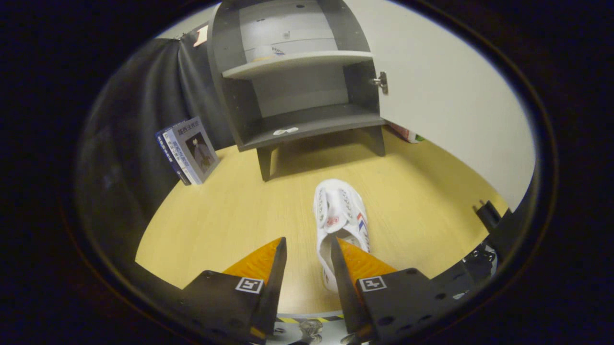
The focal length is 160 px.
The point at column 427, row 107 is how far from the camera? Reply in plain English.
In this image, the depth of the point at column 427, row 107 is roughly 183 millimetres.

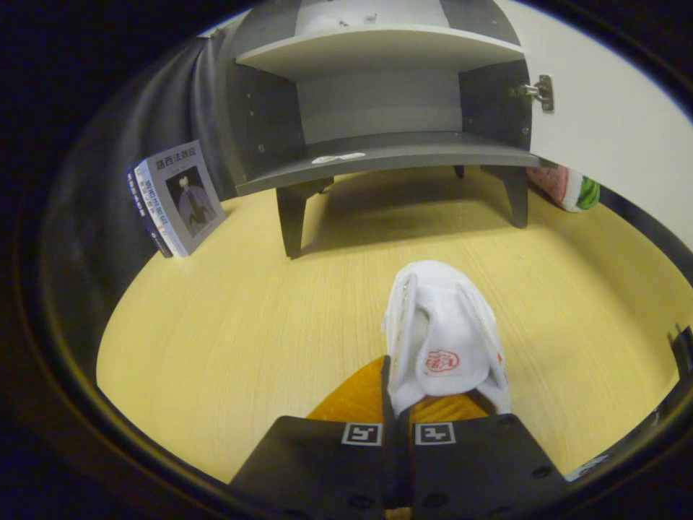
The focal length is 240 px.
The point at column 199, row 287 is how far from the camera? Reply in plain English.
In this image, the depth of the point at column 199, row 287 is roughly 317 millimetres.

